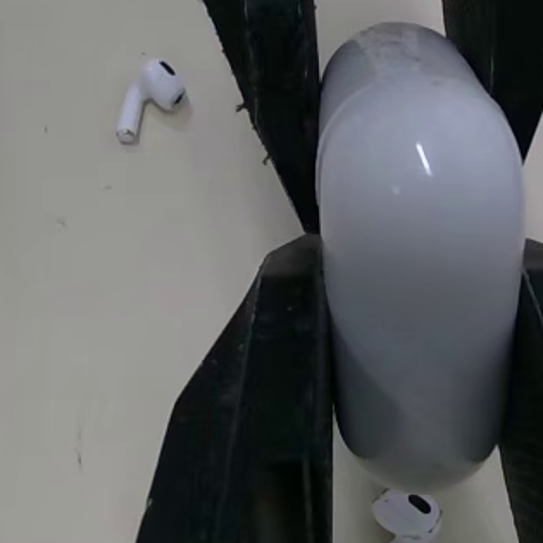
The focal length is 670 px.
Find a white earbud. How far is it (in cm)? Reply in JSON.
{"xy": [157, 85], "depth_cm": 23.7}
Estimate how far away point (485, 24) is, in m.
0.092
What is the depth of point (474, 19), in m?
0.098
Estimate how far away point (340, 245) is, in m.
0.071
